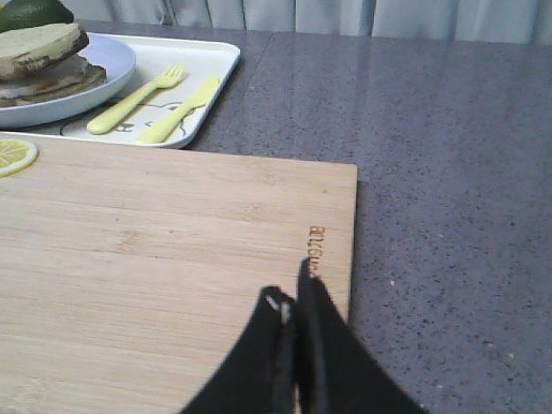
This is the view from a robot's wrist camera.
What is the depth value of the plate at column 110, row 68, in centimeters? approximately 57.7 cm
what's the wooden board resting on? a dark speckled countertop
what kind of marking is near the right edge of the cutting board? there's a short line of brown characters running along the edge.
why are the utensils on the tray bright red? they're pale yellow, not red
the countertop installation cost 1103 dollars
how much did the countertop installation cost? 1103 dollars
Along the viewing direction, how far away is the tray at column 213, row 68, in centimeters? approximately 61.4 cm
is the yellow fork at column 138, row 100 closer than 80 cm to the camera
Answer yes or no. yes
